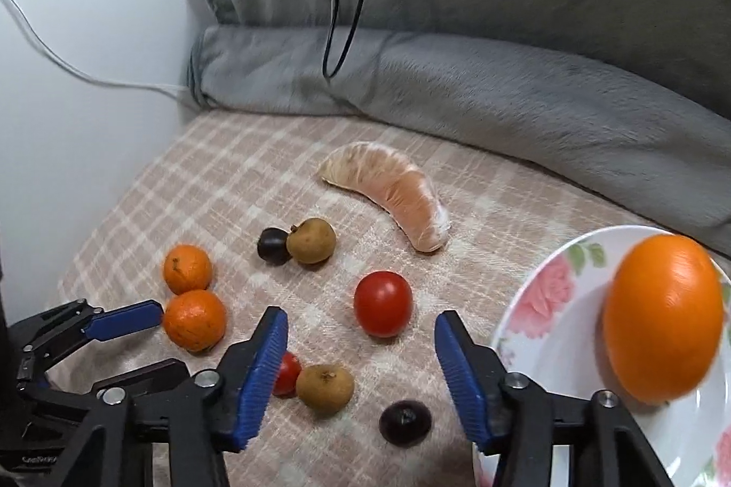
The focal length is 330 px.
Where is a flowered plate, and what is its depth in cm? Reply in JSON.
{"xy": [547, 337], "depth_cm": 12.8}
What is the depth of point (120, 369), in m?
0.183
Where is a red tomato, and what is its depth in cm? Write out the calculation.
Pixel: (383, 294)
Edge pixels: (383, 271), (383, 337)
Apparent span = 337 - 271 = 66 px
Real span ≈ 3.3 cm
Depth = focal length * real span / apparent span = 330 * 3.3 / 66 = 16.5 cm
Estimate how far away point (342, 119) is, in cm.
28.9
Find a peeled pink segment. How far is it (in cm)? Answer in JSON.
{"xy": [369, 168], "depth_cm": 21.9}
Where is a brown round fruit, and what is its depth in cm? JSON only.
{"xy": [324, 388], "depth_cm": 13.9}
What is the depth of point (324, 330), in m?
0.178
